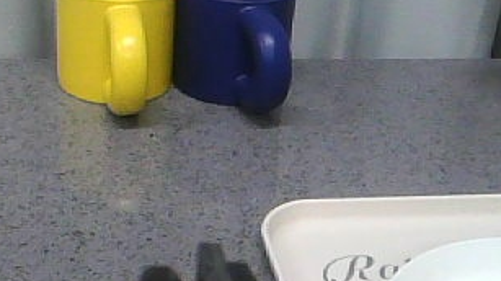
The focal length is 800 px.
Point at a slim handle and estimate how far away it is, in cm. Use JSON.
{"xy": [265, 85], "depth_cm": 54.6}
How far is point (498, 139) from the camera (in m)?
0.558
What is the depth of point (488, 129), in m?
0.571
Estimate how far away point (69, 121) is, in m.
0.556
